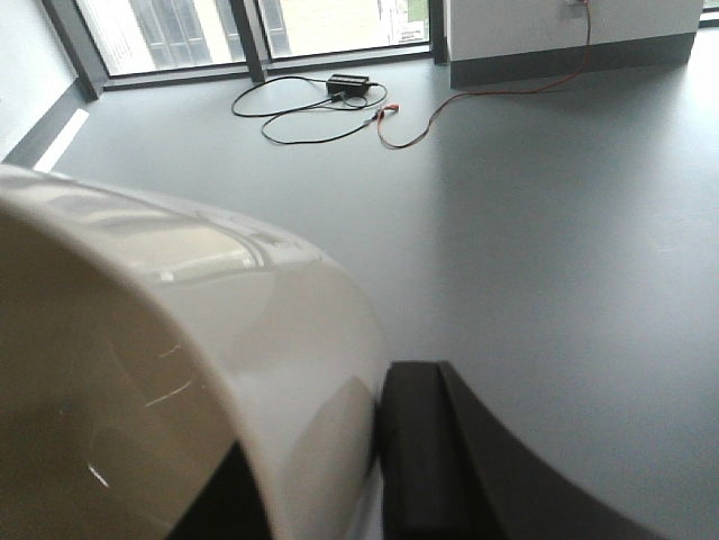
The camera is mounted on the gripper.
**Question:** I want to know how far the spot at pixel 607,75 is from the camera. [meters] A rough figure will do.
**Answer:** 2.06 meters.

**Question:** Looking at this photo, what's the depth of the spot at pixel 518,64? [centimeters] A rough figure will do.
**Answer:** 210 centimeters.

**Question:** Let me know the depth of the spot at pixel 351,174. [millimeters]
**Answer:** 1865 millimeters.

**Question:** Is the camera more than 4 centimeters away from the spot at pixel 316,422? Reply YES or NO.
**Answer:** YES.

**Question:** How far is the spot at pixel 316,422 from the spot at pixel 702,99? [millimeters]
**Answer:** 2175 millimeters.

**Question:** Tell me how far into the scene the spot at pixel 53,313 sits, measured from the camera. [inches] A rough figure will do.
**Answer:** 7 inches.

